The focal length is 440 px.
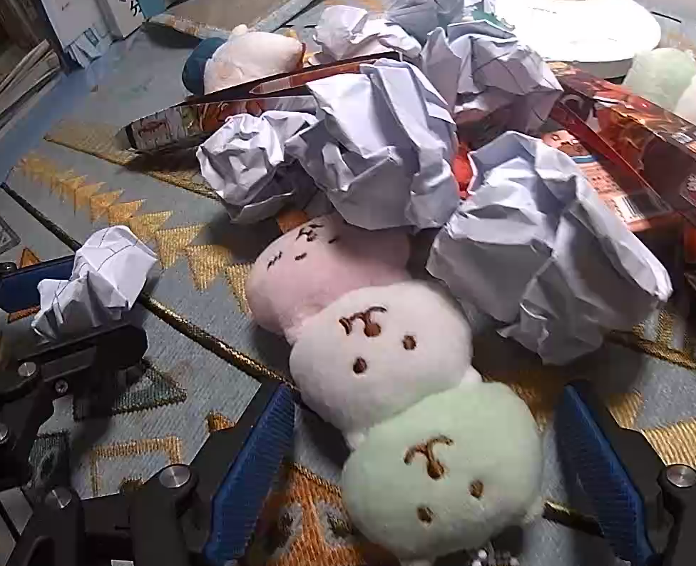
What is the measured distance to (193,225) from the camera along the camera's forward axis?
19.8 cm

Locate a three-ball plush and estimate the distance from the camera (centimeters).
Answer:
(408, 386), 10.4 centimeters

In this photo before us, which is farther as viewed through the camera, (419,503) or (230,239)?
(230,239)

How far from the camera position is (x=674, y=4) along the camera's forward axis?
0.226 meters

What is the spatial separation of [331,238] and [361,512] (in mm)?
78

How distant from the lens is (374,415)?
10.4 cm

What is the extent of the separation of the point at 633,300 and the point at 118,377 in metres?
0.179

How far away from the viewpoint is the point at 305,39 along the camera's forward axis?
11.27 inches

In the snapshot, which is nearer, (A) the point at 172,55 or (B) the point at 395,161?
(B) the point at 395,161

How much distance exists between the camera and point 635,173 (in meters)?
0.120

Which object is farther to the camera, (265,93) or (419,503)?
(265,93)

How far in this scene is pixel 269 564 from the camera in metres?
0.112

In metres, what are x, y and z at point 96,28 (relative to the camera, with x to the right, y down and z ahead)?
(-0.330, -0.305, 0.416)

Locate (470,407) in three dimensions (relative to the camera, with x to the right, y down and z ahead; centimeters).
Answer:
(2.8, 2.9, 9.7)

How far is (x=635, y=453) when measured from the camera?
2.86 inches

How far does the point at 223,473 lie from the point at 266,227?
12.1 centimetres

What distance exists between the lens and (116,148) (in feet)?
0.866

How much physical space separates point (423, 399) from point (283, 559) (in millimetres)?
67
